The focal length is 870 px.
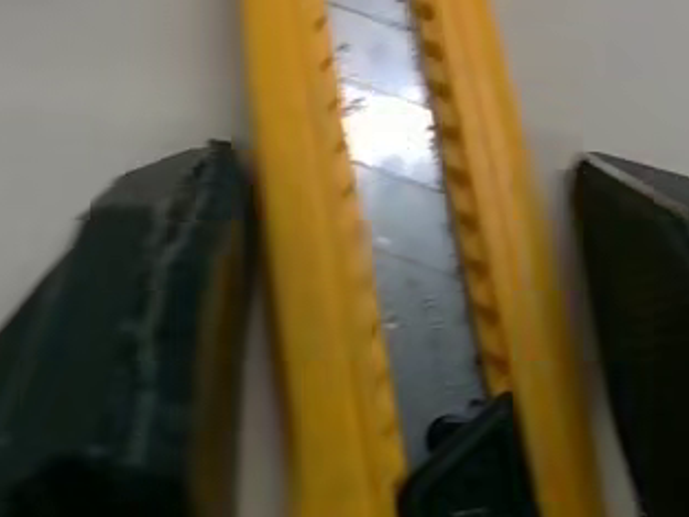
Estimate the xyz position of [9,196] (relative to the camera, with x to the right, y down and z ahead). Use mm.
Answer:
(-35, -7, 92)

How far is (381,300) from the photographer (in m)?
0.09

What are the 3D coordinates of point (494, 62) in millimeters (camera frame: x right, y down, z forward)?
(16, -21, 93)

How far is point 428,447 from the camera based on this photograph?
8.6 cm

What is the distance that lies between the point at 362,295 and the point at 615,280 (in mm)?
25

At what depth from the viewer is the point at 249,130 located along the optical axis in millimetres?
94

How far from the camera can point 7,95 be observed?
0.318 ft

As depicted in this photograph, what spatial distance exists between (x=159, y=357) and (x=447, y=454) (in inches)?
1.28

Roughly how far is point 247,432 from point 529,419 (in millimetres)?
29

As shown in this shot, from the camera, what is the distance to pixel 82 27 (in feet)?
0.32

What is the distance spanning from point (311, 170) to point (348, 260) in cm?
1.1

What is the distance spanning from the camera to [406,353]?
0.289ft

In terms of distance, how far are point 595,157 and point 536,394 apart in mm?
25

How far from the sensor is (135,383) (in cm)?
6.1

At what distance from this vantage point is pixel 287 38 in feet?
0.31

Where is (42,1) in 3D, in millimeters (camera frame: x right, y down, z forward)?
(-35, -30, 100)

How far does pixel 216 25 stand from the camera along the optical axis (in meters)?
0.10

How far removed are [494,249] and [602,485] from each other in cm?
2.5
